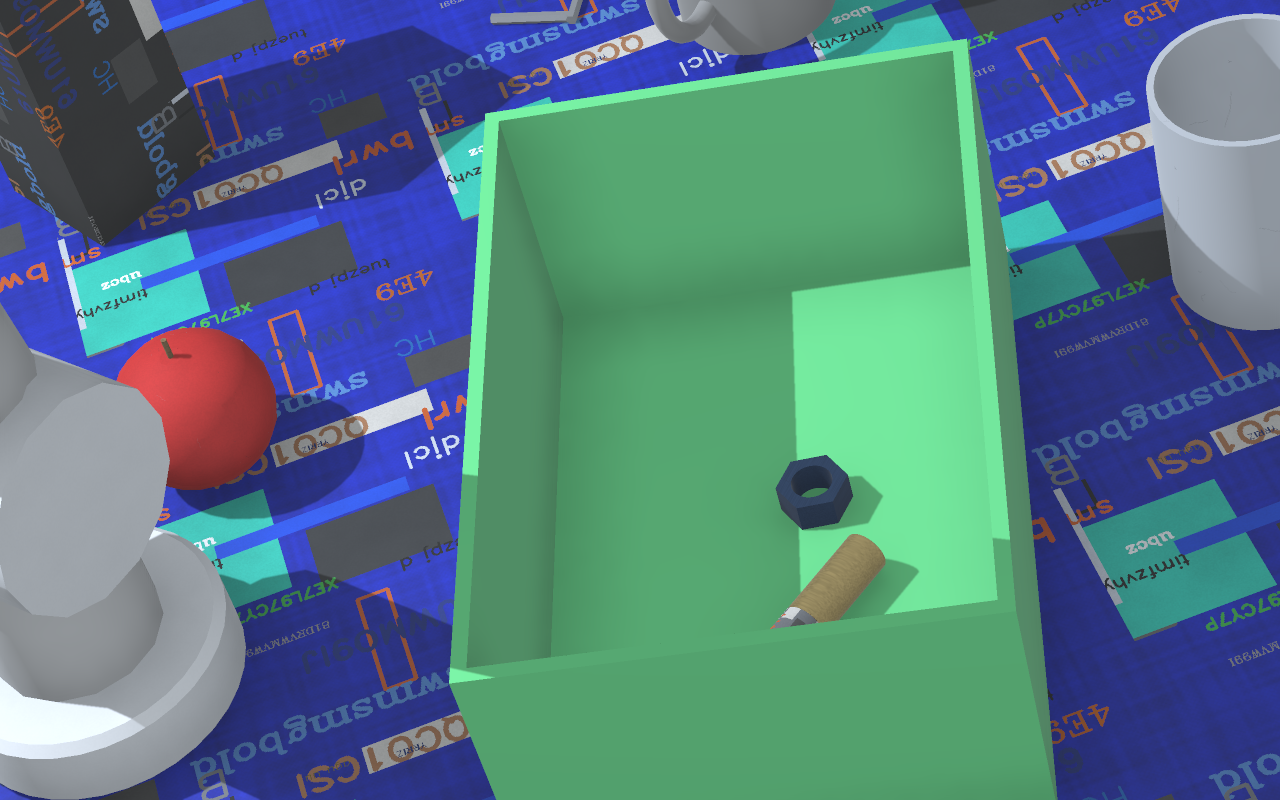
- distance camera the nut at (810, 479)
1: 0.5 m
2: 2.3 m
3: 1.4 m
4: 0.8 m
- 3
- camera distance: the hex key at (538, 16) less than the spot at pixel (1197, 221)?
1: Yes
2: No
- 2
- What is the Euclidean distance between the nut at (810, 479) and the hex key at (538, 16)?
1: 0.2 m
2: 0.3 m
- 2
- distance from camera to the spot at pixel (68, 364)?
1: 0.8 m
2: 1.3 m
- 2
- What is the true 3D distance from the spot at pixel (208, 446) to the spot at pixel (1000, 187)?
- 0.4 m
